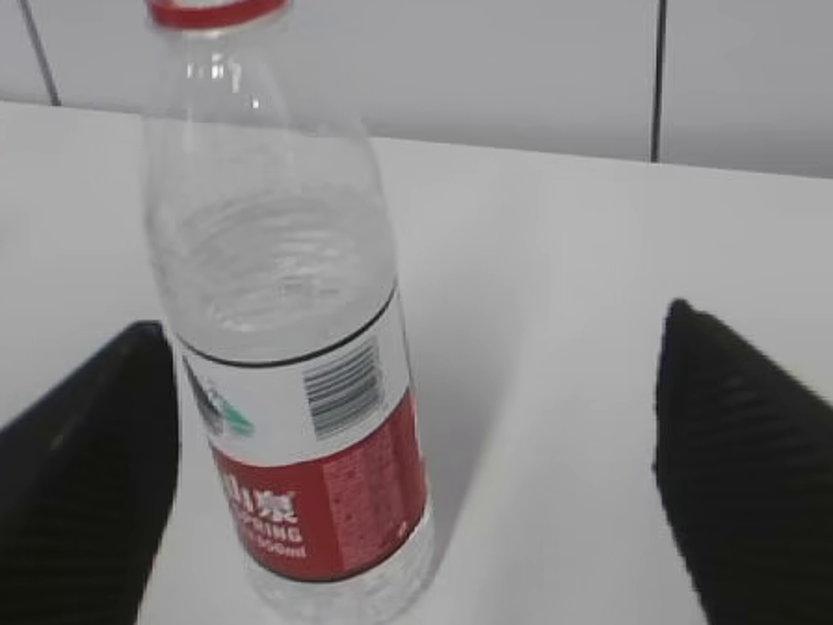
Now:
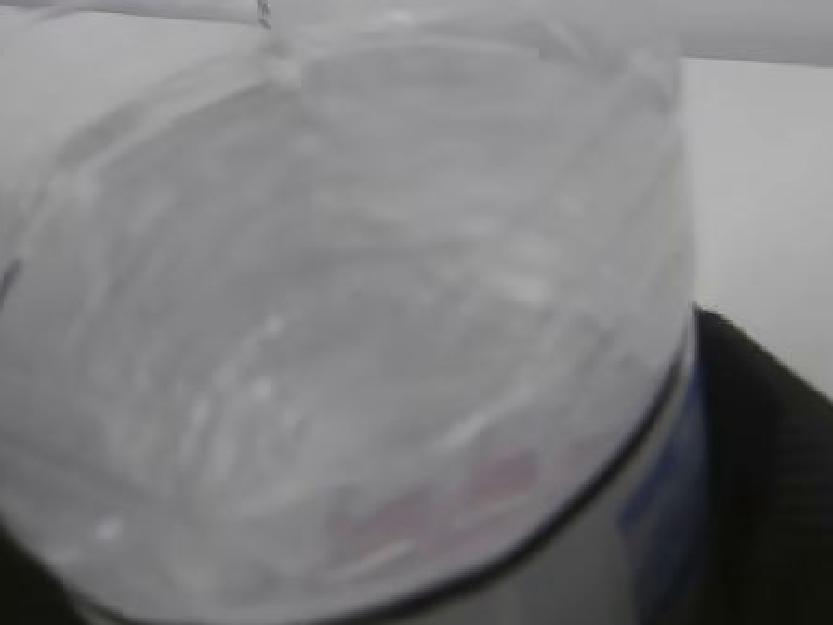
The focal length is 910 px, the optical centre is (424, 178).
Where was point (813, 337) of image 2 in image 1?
[437, 292]
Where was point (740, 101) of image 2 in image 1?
[405, 165]
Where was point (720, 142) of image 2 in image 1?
[393, 190]
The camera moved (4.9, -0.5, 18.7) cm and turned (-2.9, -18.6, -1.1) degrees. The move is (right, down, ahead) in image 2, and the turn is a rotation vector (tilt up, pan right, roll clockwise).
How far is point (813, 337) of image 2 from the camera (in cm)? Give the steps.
Match in image 1: (437, 292)
Lens distortion: small
Without the rotation = (437, 292) rotated by (2.9, 18.6, 1.1) degrees = (742, 254)
Shift in y = 254 - 337 = -83 px
Pixels from centre = 254 - 178 = 76 px
Depth = (focal length × move down - pixels from centre × move ahead) / shift = (910 × (-0.5) - 76 × 18.7) / (-83) = (-455 - 1421.2) / (-83) = -1876.2 / (-83) = 22.6 cm
